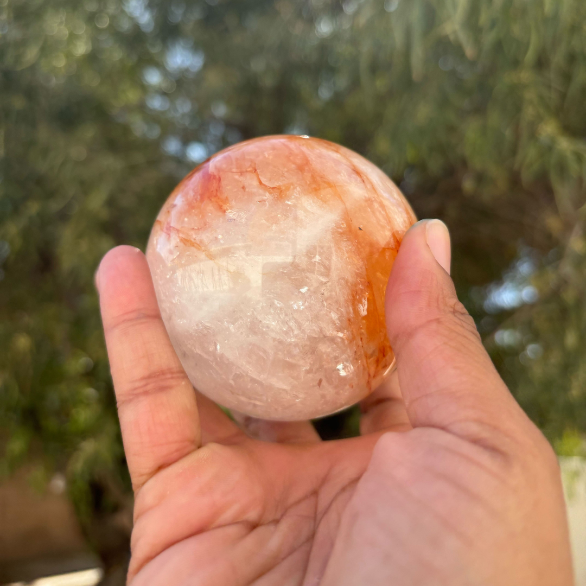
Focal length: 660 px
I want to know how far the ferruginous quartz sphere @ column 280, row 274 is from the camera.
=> 6 inches.
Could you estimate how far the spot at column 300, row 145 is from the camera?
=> 7 inches.
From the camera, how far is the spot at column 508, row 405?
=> 6 inches.
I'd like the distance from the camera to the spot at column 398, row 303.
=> 6 inches.
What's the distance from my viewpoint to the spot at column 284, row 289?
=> 6 inches.
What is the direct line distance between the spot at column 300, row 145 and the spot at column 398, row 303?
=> 2 inches.
